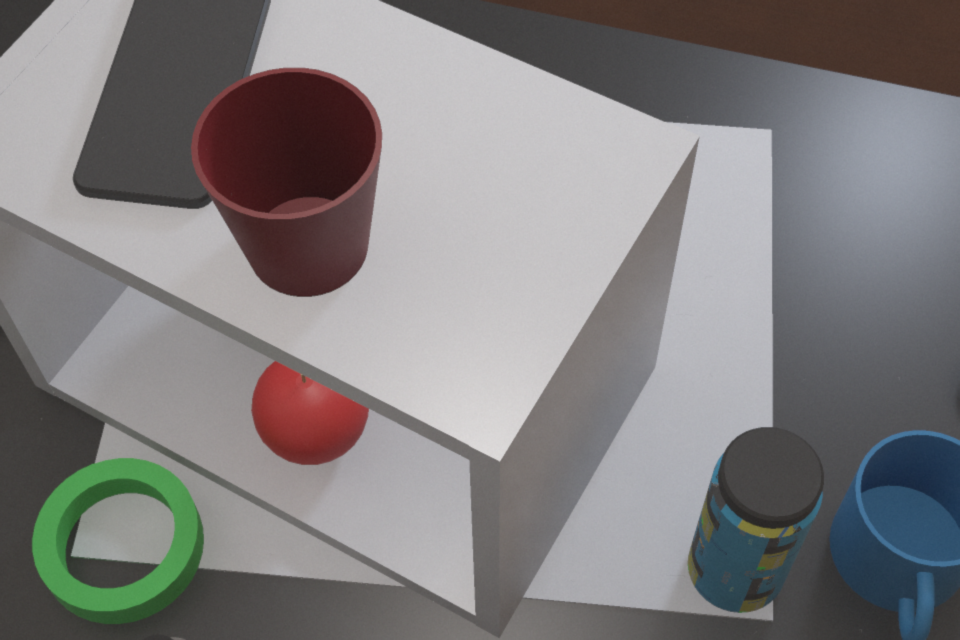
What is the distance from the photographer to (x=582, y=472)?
934 millimetres

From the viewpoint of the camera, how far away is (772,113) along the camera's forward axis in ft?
3.74

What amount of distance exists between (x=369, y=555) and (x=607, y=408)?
0.589ft

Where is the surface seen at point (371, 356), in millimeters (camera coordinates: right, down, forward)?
(-54, 18, 728)

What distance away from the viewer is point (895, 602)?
0.92m

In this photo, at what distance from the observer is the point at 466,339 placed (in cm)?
73.3

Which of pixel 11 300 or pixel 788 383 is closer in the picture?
pixel 11 300

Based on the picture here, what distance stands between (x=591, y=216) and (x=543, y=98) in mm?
83

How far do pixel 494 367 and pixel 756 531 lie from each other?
0.652ft

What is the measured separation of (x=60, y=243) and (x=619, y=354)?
12.83 inches

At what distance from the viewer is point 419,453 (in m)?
0.97

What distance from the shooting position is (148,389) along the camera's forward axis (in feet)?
3.27

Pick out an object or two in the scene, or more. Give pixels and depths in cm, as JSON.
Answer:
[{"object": "mug", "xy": [908, 520], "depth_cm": 95.9}, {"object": "jar", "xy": [755, 518], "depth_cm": 80.6}]

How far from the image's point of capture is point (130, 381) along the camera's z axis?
1001 mm

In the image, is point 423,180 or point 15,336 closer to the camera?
point 423,180

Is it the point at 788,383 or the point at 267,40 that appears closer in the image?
the point at 267,40

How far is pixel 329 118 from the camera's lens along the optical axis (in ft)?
2.38

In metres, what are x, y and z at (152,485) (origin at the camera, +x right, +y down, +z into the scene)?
(-0.214, 0.108, 0.953)
